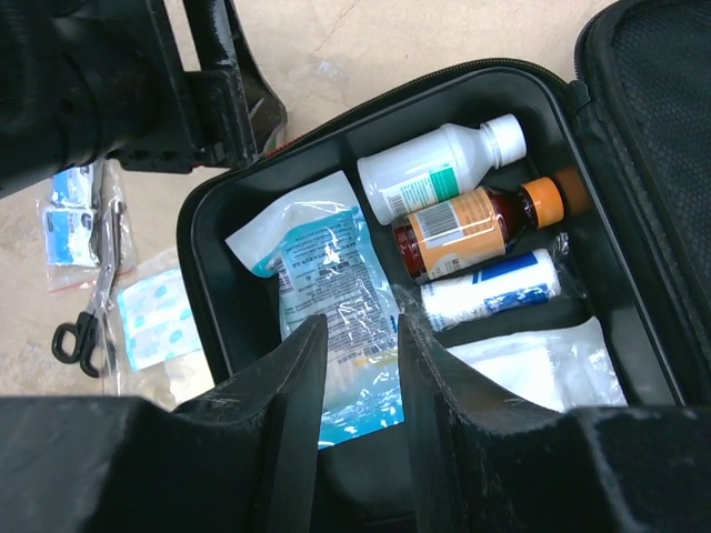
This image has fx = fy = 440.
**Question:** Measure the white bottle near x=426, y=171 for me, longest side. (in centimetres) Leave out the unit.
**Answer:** 9.9

